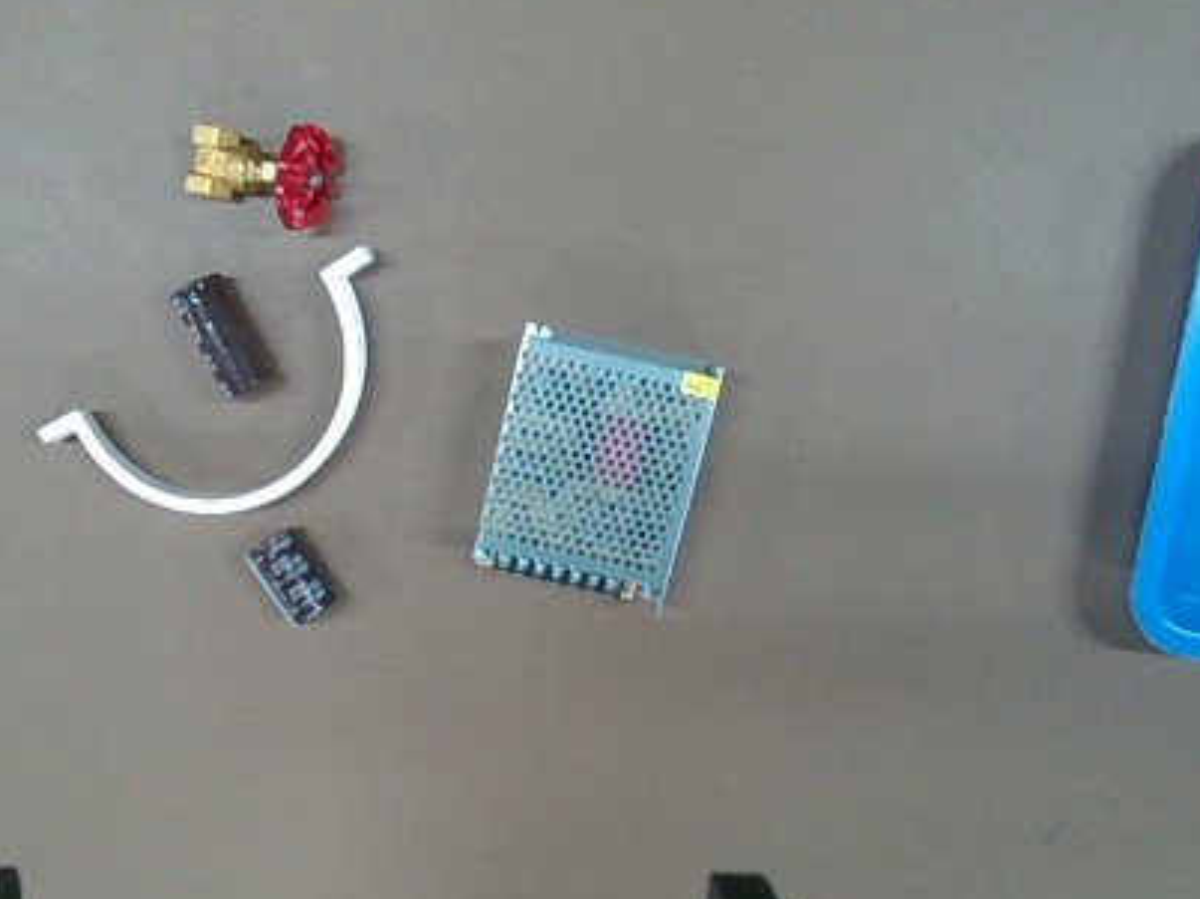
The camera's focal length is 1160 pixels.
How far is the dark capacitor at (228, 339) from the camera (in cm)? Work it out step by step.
True size ≈ 6.2 cm
Endpoints: (196, 282), (257, 389)
Size in the image = √((257 - 196)² + (389 - 282)²) = 123 px
Depth = focal length · true size / size in the image = 1160 · 6.2 / 123 = 58.5 cm
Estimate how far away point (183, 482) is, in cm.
62.9
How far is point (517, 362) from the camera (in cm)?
59.2
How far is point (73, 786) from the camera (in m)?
0.66
